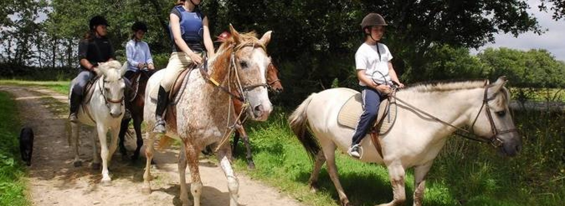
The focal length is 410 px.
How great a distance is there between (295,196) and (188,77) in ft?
8.25

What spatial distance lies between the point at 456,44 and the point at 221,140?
13.5m

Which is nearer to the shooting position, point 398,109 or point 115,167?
point 398,109

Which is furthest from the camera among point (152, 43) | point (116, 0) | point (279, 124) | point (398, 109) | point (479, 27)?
point (116, 0)

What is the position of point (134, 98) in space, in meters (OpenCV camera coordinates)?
(-2.74, -0.09, 7.56)

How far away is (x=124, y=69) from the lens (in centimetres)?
634

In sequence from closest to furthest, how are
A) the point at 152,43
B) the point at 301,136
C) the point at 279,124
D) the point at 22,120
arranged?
the point at 301,136 → the point at 279,124 → the point at 22,120 → the point at 152,43

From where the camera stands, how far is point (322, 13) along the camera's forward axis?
1301cm

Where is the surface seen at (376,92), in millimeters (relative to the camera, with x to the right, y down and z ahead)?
(1122, -131, 4891)

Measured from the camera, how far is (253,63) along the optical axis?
374cm

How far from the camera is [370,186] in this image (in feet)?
20.6

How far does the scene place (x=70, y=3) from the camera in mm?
43094

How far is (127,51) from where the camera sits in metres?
7.87

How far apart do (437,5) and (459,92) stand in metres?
10.7

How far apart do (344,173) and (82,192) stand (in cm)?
408

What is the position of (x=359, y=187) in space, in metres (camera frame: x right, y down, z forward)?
(1.17, 1.29, 6.23)

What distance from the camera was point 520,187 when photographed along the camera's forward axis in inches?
238

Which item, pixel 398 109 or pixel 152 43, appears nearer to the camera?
pixel 398 109

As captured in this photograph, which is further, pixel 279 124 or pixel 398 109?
pixel 279 124

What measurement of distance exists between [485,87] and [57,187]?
19.9ft

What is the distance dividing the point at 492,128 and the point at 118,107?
16.7 feet

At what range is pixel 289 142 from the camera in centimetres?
938

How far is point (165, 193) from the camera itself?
6.04 m
